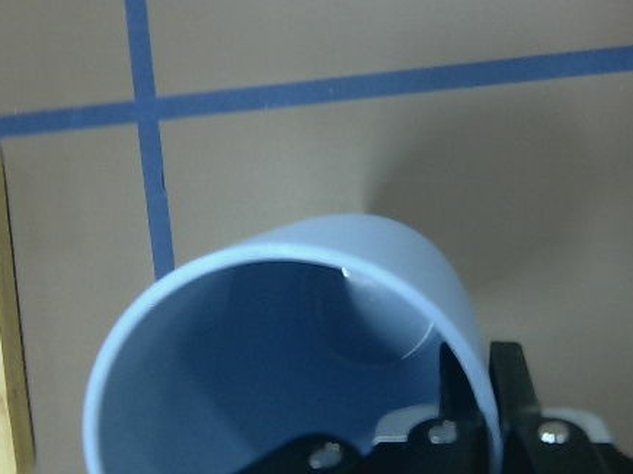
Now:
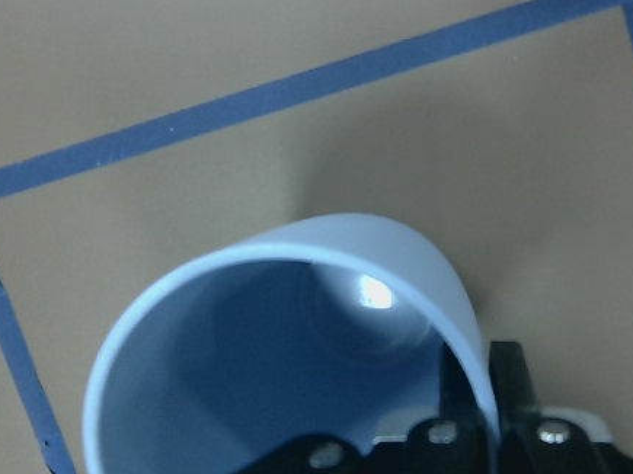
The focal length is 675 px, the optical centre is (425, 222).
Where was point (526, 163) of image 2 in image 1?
[612, 176]
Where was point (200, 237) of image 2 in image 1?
[332, 182]
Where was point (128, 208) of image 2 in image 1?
[281, 147]
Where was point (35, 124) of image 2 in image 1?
[223, 65]
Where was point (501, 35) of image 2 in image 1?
[613, 68]
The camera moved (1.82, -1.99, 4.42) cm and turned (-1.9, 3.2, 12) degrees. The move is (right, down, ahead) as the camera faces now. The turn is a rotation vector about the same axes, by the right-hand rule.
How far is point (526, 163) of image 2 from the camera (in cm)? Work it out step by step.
In image 1: (612, 176)
Lens distortion: small
With the camera's turn undone = (612, 176) rotated by (1.9, -3.2, -12) degrees = (557, 121)
Parallax in y = 121 − 163 = -42 px
Pixels from centre = 121 − 222 = -101 px
Depth = (focal length × move down − pixels from centre × move ahead) / parallax = (675 × (-1.99) − (-101) × 4.42) / (-42) = (-1343.25 − (-446.42)) / (-42) = -896.83 / (-42) = 21.4 cm
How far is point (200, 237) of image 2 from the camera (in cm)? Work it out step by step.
In image 1: (332, 182)
Lens distortion: small
With the camera's turn undone = (332, 182) rotated by (1.9, -3.2, -12) degrees = (285, 184)
Parallax in x = 285 − 200 = 85 px
Pixels from centre = 285 − 425 = -140 px
Depth = (focal length × move right − pixels from centre × move ahead) / parallax = (675 × 1.82 − (-140) × 4.42) / 85 = (1228.5 − (-618.8)) / 85 = 1847.3 / 85 = 21.7 cm
